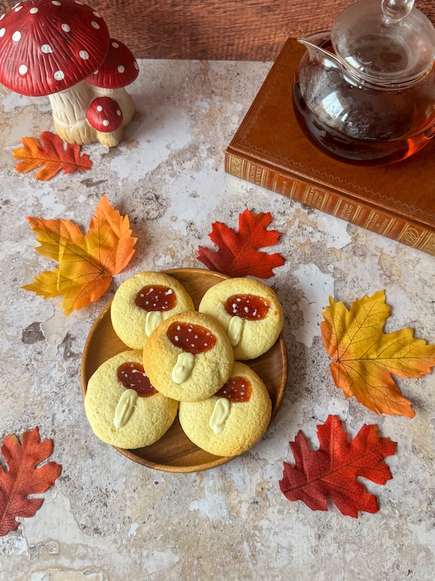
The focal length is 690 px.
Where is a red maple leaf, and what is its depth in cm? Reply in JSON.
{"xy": [337, 469], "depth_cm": 51.5}
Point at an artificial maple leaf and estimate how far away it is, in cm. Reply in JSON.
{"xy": [82, 256], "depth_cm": 58.5}
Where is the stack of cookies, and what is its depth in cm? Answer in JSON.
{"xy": [186, 364], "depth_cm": 48.4}
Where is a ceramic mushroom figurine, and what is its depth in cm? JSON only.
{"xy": [117, 78], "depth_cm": 56.9}
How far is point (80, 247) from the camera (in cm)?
59.0
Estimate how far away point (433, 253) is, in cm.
58.6
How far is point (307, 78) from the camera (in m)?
0.540
